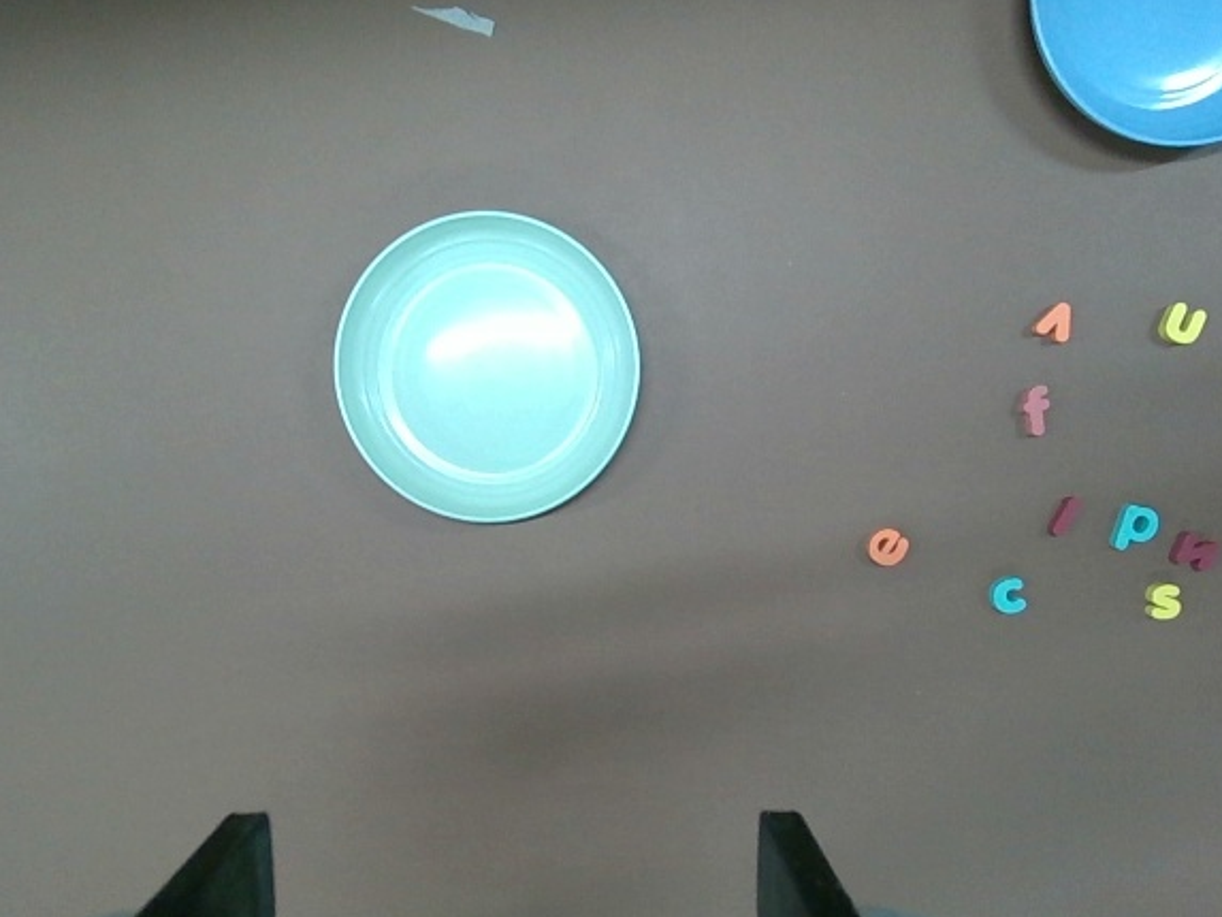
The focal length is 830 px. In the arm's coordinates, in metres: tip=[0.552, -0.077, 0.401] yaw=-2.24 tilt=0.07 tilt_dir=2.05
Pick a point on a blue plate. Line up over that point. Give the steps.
Blue plate: at (485, 338)
Going straight down, the gripper lands at: (571, 519)
Offset right in the image: about -0.055 m
Offset up in the image: about 0.122 m
Image right, in the arm's axes = (cos(yaw), sin(yaw)) = (cos(-2.24), sin(-2.24)) = (-0.620, -0.784)
Image up, in the arm's axes = (-sin(yaw), cos(yaw)) = (0.784, -0.620)
Move = offset right * image right + offset up * image up = -0.055 * (-0.620, -0.784) + 0.122 * (0.784, -0.620) = (0.130, -0.033) m
Target = tip + move = (0.552, -0.077) + (0.130, -0.033) = (0.682, -0.110) m
Length of the move = sqrt(0.130^2 + (-0.033)^2) = 0.134 m
Lined up before the move (within 0.02 m)? 0.134 >= 0.02, so no
